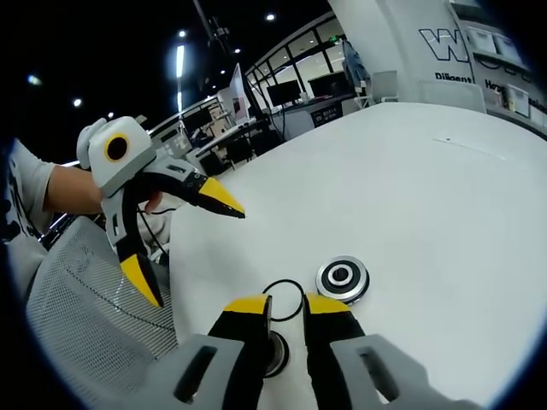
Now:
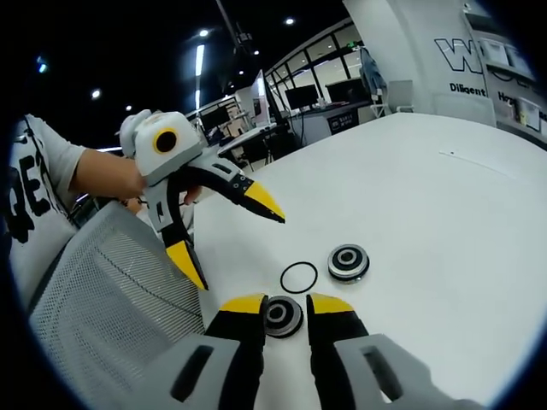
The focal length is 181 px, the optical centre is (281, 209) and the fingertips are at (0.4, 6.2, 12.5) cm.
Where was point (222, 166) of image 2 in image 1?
[176, 167]
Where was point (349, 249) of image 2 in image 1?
[343, 264]
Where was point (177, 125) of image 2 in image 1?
[126, 130]
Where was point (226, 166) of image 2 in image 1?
[180, 167]
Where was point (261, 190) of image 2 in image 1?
[218, 185]
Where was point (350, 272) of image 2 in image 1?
[346, 295]
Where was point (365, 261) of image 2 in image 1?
[364, 279]
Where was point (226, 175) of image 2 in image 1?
[180, 175]
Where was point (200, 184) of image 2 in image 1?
[160, 189]
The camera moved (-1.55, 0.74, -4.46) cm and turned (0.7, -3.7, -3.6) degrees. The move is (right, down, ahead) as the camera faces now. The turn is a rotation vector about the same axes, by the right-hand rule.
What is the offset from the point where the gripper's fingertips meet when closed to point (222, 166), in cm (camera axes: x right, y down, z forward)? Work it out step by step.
In image 1: (176, 167)
Lens distortion: too large to triangulate
Depth by eye ≈ 19.0 cm
Right of the camera ≈ -6.6 cm
Down from the camera ≈ -4.7 cm
From the fingertips = (right, down, depth) - fingertips = (-6.6, -4.7, 19.0) - (0.4, 6.2, 12.5) = (-7.0, -10.9, 6.5) cm
Is that point where the fingertips would close? no
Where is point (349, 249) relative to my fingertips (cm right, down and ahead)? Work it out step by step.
In image 1: (343, 264)
Lens distortion: small
With the camera's turn undone = (343, 264) rotated by (-0.7, 3.7, 3.6) degrees = (353, 272)
Parallax in y = 272 - 249 = 23 px
Pixels from centre = 272 - 209 = 63 px
Depth = (focal length × move down - pixels from centre × move ahead) / parallax = (181 × 0.74 - 63 × (-4.46)) / 23 = (133.94 - (-280.98)) / 23 = 414.92 / 23 = 18.0 cm
Right of the camera ≈ 7.2 cm
Down from the camera ≈ 4.3 cm
From the fingertips = (right, down, depth) - fingertips = (7.2, 4.3, 18.0) - (0.4, 6.2, 12.5) = (6.8, -1.9, 5.5) cm
Is that point where the fingertips would close? no
